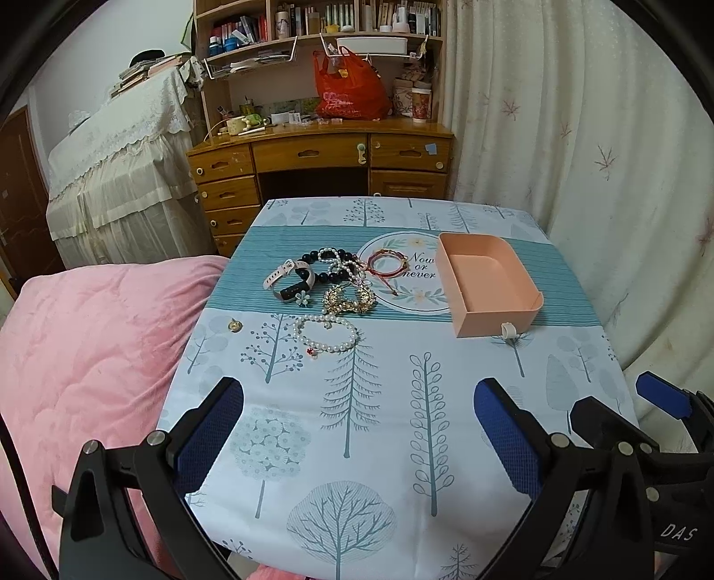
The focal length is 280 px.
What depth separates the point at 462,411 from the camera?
0.270 m

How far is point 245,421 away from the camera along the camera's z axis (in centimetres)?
26.9

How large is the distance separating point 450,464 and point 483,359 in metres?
0.139

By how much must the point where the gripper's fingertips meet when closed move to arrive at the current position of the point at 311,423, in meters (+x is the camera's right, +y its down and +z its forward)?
(-0.047, 0.094, 0.139)

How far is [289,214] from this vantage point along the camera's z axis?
22.35 inches

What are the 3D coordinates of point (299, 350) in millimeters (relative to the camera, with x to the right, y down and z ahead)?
(-69, 59, 334)

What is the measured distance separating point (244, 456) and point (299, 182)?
1.186 meters

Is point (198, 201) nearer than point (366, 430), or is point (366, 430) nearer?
point (366, 430)

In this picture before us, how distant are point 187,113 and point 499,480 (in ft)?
5.452

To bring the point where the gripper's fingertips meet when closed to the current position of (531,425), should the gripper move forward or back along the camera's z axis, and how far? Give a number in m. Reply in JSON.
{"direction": "back", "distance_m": 0.061}

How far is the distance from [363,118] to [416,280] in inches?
39.75

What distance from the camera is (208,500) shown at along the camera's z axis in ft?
0.660

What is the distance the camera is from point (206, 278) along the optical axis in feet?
2.077

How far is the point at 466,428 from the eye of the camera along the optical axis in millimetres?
256

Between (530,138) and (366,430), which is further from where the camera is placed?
(530,138)

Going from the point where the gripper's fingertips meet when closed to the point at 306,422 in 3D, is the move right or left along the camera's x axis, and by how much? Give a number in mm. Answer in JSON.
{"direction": "left", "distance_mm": 52}

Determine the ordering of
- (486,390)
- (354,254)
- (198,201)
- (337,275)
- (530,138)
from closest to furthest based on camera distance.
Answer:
1. (486,390)
2. (337,275)
3. (354,254)
4. (530,138)
5. (198,201)

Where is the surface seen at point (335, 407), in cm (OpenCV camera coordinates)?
(-2.2, 11.3, 28.2)

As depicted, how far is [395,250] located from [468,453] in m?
0.341

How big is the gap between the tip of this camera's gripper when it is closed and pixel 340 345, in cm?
20.3

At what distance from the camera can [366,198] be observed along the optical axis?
1.993ft

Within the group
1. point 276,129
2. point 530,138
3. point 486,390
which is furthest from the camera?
point 276,129

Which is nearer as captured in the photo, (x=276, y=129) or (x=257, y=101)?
(x=276, y=129)

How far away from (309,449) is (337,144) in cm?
106.7

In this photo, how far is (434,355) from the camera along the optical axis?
0.322 metres

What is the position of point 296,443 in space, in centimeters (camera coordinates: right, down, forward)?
(-6.1, 14.6, 25.4)

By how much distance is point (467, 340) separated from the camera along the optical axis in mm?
335
